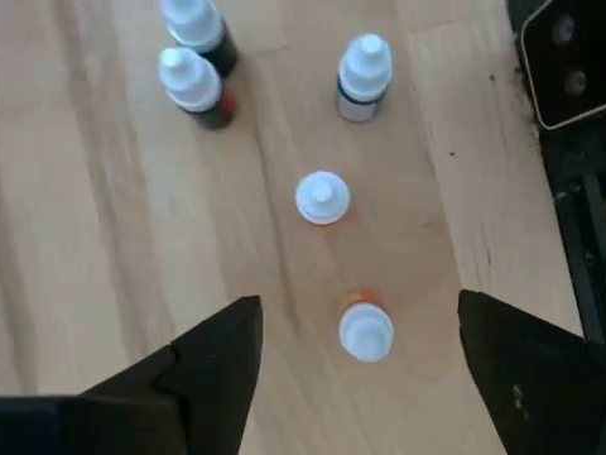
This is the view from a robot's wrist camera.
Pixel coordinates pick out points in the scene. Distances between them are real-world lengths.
I'd like to know the distance between the spot at pixel (349,263) and the spot at pixel (357,23).
9.8 cm

how far away is the white-capped bottle near (321,199) from the camera in this shot
12.2 cm

Tell me the distance from the viewpoint to the orange bottle near (362,326).
12.5 cm

At what distance from the camera does the spot at pixel (357,23) appear?
16.7 cm

